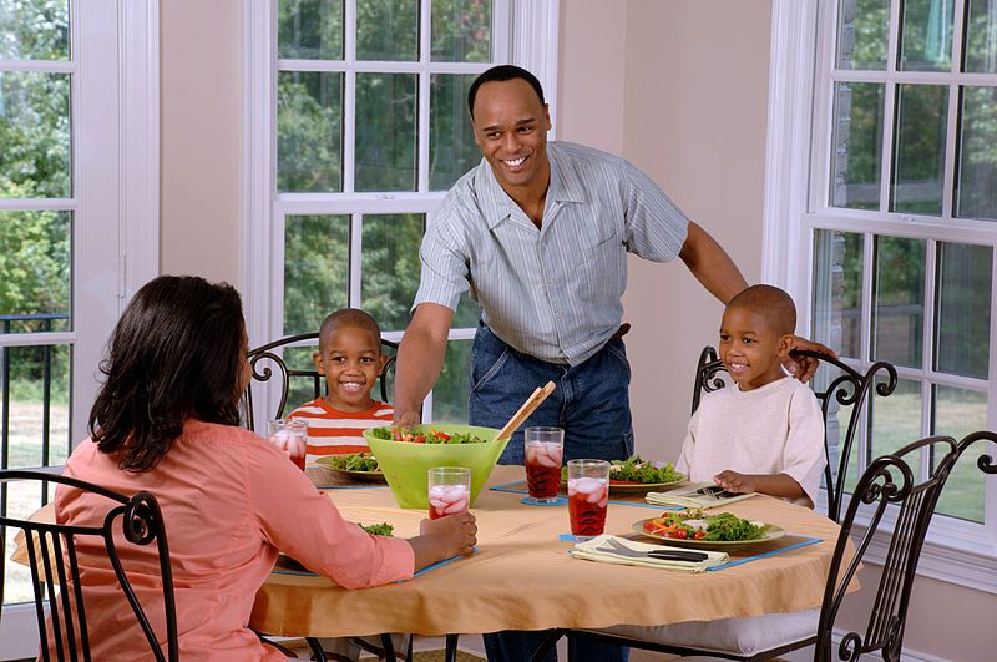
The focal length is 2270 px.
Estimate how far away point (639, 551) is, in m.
3.695
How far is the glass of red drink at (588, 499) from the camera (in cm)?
393.6
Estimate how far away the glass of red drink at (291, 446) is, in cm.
449.1
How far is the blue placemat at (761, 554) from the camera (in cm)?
390.0
